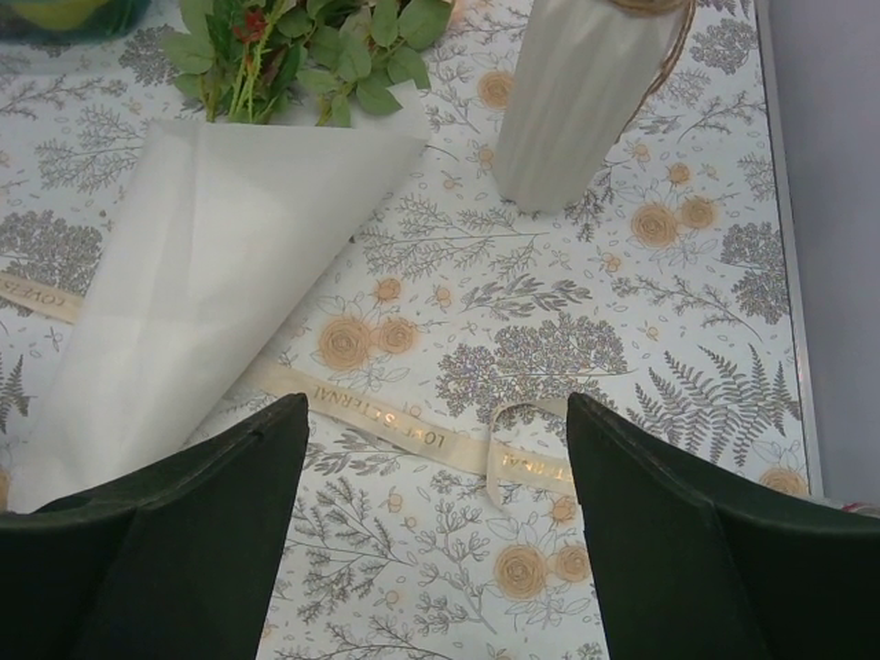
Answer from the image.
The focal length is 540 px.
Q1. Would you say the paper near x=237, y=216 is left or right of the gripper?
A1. Left

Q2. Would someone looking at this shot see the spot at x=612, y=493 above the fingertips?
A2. No

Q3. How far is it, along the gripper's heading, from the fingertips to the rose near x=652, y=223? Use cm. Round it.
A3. 29 cm

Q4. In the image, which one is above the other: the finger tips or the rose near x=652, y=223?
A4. The rose near x=652, y=223

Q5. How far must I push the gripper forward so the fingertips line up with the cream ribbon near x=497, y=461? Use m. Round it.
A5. 0.11 m

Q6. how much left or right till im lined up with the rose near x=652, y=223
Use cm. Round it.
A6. 18 cm to the right

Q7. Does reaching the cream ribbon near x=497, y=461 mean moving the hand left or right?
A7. Right

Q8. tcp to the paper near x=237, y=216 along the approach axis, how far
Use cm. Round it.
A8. 21 cm

